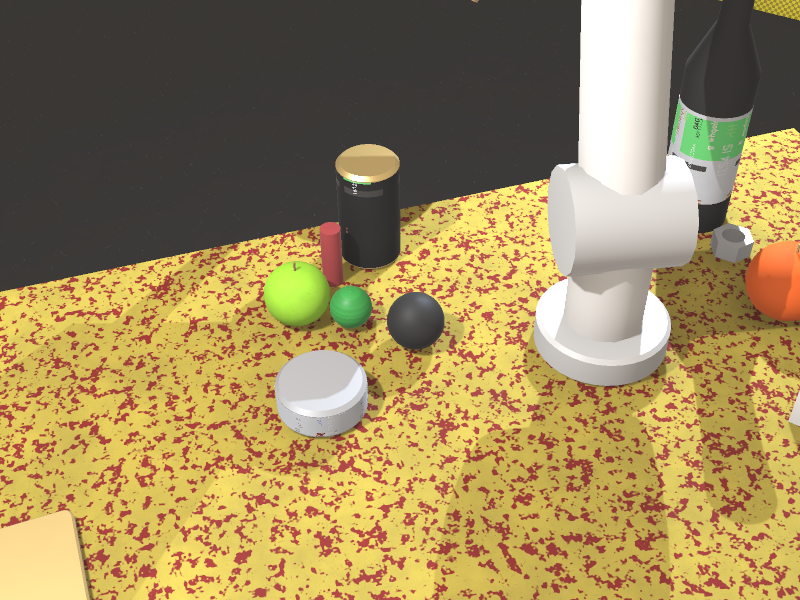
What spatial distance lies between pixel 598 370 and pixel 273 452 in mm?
311

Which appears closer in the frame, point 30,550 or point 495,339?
point 30,550

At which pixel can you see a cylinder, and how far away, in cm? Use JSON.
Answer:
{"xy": [331, 253], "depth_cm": 108.4}

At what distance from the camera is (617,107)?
34.34 inches

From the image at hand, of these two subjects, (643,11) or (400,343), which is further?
(400,343)

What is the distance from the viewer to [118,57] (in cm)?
335.3

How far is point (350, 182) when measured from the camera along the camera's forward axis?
1060 millimetres

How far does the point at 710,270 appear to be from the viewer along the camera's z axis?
113.0 cm

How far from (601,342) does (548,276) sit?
0.145 m

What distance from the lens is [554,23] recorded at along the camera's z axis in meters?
3.498

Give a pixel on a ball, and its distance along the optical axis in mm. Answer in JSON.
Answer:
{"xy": [351, 306], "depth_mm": 1039}

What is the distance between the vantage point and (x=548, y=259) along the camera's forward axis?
114.6cm

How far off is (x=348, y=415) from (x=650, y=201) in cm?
32.5

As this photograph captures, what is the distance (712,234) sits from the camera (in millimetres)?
1154

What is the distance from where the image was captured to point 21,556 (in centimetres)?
85.5

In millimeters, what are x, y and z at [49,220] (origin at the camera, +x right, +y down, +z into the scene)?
(-908, -206, 2727)

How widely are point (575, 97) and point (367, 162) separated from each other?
2203mm

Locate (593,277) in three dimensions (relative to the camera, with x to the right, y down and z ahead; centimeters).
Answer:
(17.6, -2.0, 95.6)

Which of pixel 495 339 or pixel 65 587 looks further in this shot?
pixel 495 339
